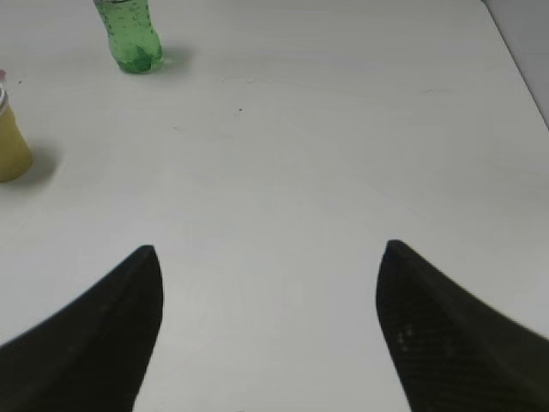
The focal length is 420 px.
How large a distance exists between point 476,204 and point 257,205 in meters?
0.20

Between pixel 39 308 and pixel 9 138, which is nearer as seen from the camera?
pixel 39 308

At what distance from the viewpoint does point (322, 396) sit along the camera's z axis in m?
0.30

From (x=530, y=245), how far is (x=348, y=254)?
0.16 m

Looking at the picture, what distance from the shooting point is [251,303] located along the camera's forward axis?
33.7cm

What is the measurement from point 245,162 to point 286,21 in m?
0.25

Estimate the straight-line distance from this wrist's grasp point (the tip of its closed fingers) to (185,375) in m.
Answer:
0.22

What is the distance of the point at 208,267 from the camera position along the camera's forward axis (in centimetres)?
35.6

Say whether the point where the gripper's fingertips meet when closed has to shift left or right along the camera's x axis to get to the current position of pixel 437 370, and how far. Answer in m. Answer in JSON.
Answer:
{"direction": "right", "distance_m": 0.035}

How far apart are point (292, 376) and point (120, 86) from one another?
373 millimetres

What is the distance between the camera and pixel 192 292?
34.3 cm

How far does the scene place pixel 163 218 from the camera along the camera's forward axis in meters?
0.39

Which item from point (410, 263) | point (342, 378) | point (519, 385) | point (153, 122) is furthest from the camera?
point (153, 122)

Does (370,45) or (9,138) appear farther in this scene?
(370,45)

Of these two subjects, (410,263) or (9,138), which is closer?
(410,263)

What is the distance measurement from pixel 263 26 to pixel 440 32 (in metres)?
0.23

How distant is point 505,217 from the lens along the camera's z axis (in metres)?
0.38

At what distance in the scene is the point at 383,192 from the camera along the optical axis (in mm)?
400

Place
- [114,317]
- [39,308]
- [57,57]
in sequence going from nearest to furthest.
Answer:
1. [114,317]
2. [39,308]
3. [57,57]

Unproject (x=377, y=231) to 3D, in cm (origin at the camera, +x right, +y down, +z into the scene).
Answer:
(9.0, 3.6, 37.5)

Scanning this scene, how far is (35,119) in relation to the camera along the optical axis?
18.22 inches

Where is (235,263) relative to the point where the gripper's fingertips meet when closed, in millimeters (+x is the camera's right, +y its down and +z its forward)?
(-34, 37, 236)

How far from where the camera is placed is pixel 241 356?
1.025 ft

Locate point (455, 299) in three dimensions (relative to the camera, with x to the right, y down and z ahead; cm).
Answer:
(3.8, 2.3, 8.9)

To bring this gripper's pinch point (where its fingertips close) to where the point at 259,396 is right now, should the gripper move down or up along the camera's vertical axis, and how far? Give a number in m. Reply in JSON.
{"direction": "down", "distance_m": 0.119}

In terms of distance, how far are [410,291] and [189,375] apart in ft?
0.82

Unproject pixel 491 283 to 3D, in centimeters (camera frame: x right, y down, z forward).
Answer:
(17.5, 7.6, 34.5)
